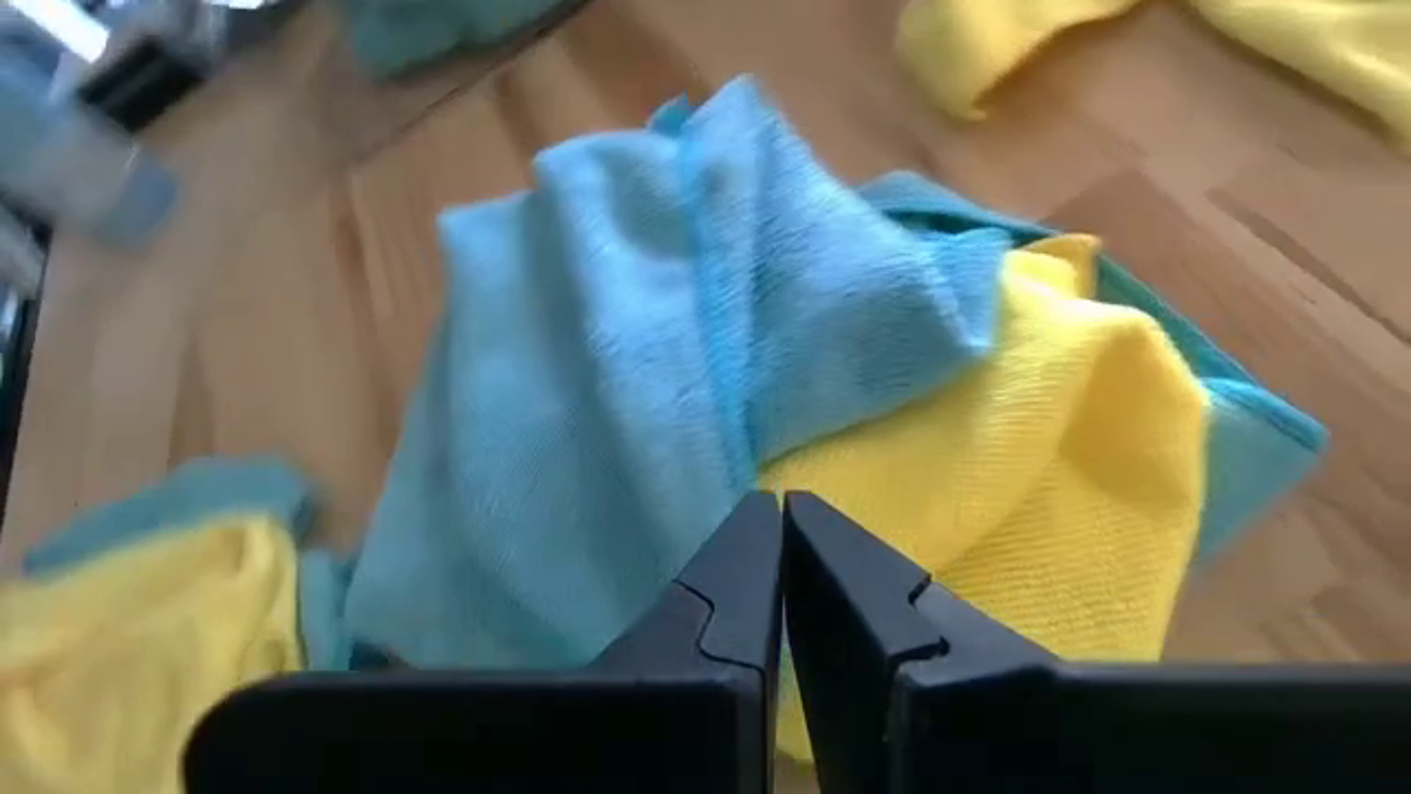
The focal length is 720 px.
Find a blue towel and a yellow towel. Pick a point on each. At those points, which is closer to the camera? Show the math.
Blue towel: pixel (702, 312), depth ~ 16.5 cm
Yellow towel: pixel (1026, 477), depth ~ 14.0 cm
Comparison: 14.0 < 16.5
Answer: yellow towel
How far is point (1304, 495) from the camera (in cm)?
16.2
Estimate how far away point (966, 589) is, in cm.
14.8
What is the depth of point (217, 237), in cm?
39.8
